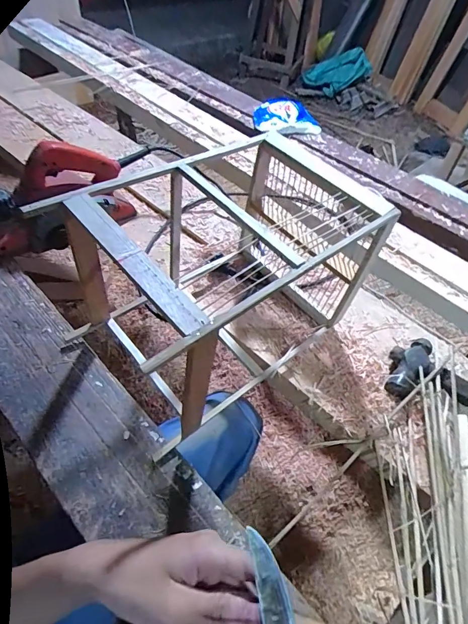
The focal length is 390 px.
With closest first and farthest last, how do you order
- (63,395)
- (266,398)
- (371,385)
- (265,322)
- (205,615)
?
(205,615) → (63,395) → (371,385) → (265,322) → (266,398)

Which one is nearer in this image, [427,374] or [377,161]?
[427,374]

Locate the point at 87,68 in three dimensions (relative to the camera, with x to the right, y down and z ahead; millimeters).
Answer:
(-418, -694, 1102)

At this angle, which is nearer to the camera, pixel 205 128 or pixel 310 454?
pixel 310 454

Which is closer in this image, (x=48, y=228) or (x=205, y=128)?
(x=48, y=228)

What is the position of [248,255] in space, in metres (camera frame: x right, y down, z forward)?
(0.025, -0.100, 0.686)

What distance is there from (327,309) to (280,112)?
0.739 metres

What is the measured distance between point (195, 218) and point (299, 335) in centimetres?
32.7

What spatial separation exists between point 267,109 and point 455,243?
0.615m

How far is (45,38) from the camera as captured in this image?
1117mm

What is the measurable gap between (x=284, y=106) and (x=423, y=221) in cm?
52.0

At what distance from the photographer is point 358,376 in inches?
22.29

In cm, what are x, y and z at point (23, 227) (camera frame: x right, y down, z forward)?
(-32.9, -13.3, 60.5)

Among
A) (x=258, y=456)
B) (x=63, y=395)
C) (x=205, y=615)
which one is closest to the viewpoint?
(x=205, y=615)

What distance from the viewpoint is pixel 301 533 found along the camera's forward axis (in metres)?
0.821

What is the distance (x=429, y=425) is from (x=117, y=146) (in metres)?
0.862

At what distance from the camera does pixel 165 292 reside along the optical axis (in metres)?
0.337

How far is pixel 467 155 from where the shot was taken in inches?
85.03

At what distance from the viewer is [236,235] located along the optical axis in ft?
2.377

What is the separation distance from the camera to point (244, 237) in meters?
0.708

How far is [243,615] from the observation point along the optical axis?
0.256 metres

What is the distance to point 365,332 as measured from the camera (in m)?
0.630

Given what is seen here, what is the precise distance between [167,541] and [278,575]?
0.284 feet
